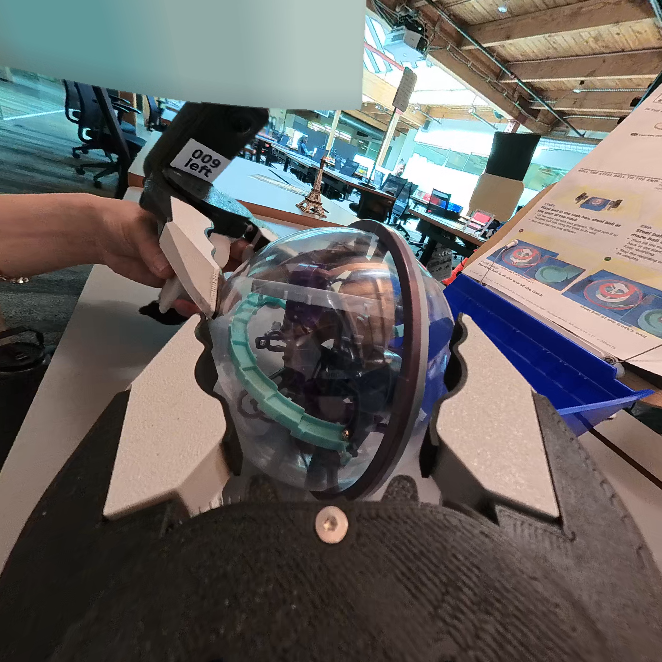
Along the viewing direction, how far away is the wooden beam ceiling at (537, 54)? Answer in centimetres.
Around 467.1 centimetres.

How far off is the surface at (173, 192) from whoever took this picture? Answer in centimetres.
The depth is 18.9 centimetres.

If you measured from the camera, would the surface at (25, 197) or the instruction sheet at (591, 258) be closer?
Should be the surface at (25, 197).

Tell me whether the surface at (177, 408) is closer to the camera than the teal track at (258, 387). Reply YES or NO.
YES

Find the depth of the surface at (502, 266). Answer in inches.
17.9 inches from the camera.

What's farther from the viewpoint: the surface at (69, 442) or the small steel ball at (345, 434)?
The surface at (69, 442) is the more distant one.

